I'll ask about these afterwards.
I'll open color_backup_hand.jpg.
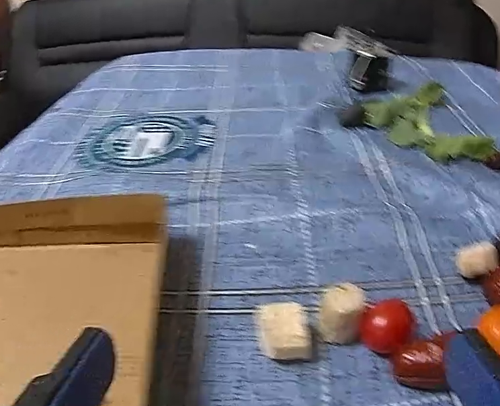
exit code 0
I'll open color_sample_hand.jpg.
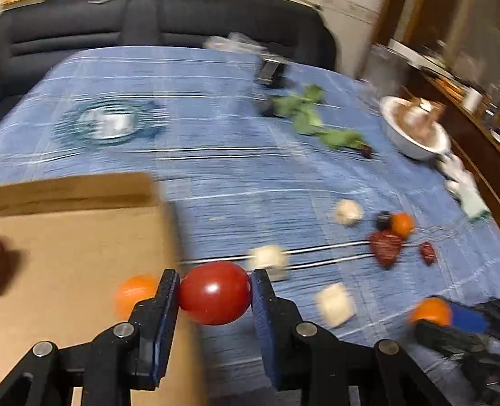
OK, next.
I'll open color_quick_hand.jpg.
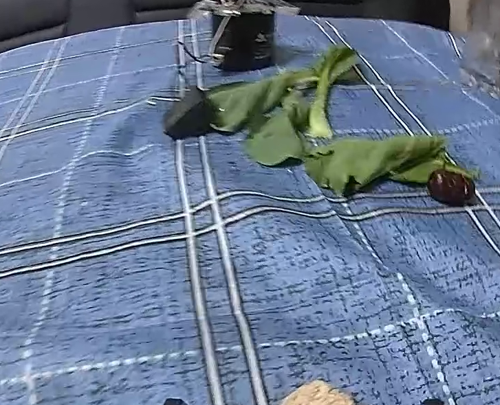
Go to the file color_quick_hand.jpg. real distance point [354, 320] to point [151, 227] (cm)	11
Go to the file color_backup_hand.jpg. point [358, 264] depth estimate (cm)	28
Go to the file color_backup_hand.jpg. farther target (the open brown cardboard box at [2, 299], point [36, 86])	point [36, 86]
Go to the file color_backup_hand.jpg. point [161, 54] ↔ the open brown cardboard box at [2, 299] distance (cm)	54
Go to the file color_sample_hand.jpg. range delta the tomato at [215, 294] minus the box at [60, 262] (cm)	-8
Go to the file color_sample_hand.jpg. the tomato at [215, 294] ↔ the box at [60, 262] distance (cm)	16
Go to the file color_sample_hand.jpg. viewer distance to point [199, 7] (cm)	101
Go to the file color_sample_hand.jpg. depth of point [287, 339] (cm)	8
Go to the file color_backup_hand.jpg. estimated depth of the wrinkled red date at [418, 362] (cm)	19
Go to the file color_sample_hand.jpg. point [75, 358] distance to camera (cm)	6
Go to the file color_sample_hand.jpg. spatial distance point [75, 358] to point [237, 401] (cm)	14
